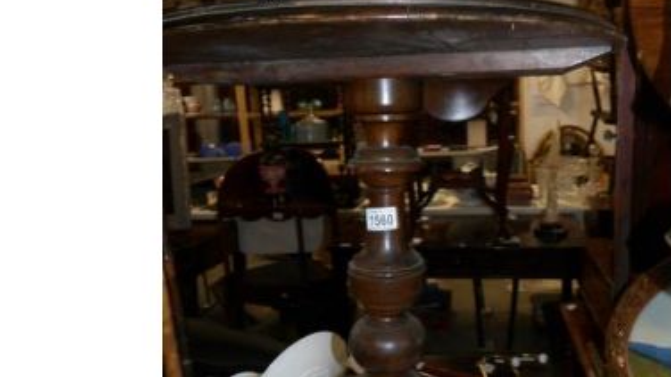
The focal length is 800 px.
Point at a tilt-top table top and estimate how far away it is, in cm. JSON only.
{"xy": [381, 38], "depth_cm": 99.4}
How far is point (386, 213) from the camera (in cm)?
118.4
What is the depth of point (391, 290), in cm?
117.6
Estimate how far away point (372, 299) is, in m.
1.185
